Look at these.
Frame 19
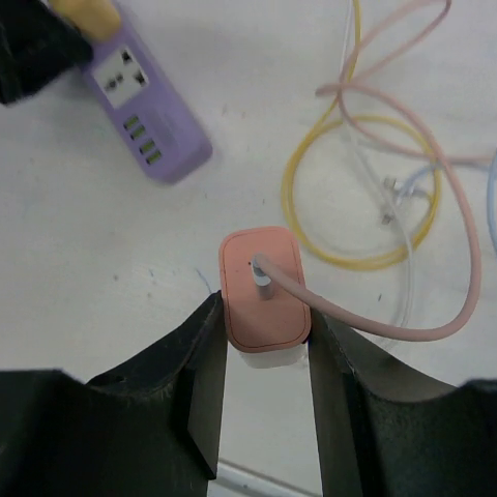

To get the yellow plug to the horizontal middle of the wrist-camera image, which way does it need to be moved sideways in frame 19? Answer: right
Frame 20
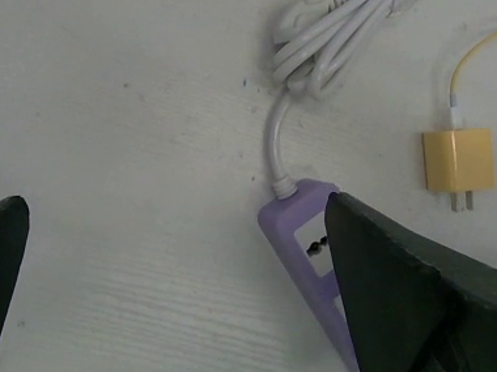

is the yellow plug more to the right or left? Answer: right
